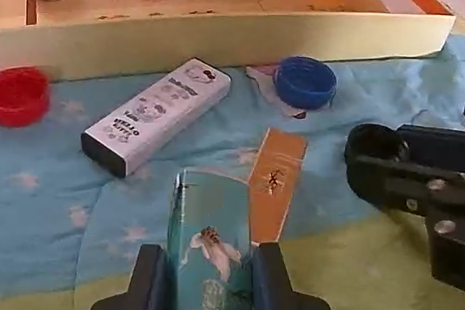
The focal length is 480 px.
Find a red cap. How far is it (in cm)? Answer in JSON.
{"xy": [15, 94], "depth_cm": 20.4}
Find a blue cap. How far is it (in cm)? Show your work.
Location: (304, 84)
Opposite edges: (274, 73), (334, 93)
Span in pixels = sqrt((334 - 274)**2 + (93 - 73)**2) = 63 px
Actual span ~ 3.3 cm
Distance = focal length * actual span / span in pixels = 480 * 3.3 / 63 = 25.1 cm
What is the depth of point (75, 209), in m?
0.17
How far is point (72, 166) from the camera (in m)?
0.19
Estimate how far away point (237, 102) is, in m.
0.23
